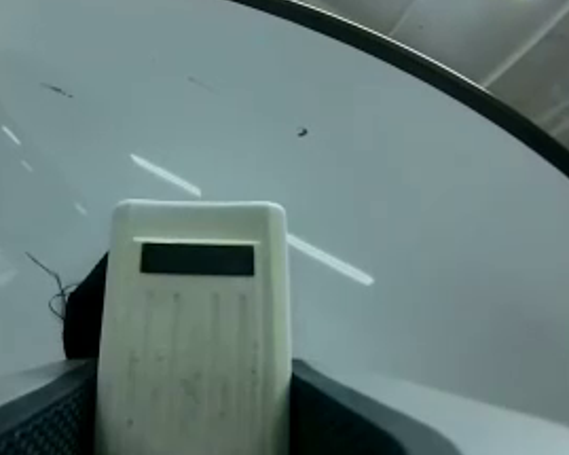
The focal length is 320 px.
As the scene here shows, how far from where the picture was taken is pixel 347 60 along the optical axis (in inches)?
7.21

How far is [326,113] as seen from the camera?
164mm

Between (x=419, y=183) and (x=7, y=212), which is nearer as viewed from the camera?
(x=7, y=212)

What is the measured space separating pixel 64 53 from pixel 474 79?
2.318 metres

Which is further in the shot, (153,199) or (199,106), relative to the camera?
(199,106)

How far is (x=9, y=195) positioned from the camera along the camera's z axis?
0.379 feet

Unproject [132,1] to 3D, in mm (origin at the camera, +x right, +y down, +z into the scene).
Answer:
(-101, -167, 181)

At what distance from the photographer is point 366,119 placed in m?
0.167

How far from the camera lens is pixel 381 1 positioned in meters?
1.756

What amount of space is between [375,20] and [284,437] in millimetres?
2343

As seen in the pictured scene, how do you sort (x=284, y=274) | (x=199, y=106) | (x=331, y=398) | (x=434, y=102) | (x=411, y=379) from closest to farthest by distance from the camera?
(x=331, y=398) < (x=284, y=274) < (x=411, y=379) < (x=199, y=106) < (x=434, y=102)

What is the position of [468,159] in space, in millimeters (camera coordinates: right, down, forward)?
(101, -34, 170)

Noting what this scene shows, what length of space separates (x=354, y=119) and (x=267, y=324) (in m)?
0.120

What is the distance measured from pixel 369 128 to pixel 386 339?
10.1cm

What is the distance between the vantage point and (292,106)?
0.532ft

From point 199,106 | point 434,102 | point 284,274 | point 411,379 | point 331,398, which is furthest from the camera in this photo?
point 434,102

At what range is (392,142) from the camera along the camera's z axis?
6.46 inches

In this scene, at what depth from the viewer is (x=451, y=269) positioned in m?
0.144

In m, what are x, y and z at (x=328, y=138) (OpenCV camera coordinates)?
(0.023, -0.043, 0.158)

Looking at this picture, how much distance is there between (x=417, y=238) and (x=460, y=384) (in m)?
0.064

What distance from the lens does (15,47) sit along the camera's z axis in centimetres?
15.1

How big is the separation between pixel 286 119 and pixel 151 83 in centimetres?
7.7

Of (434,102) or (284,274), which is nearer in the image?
(284,274)
